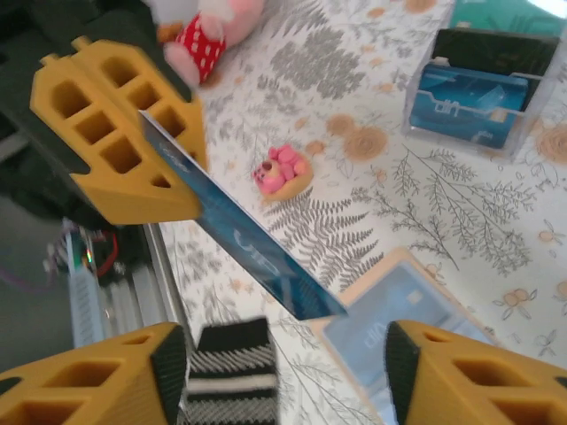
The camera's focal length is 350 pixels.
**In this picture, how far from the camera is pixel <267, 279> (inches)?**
around 4.9 inches

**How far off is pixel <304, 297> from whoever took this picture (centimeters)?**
around 11.2 centimeters

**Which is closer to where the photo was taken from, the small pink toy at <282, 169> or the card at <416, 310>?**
the card

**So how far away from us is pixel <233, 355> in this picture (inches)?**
around 12.3 inches

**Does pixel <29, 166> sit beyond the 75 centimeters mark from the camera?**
no

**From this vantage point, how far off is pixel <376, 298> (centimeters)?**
around 28.8 centimeters

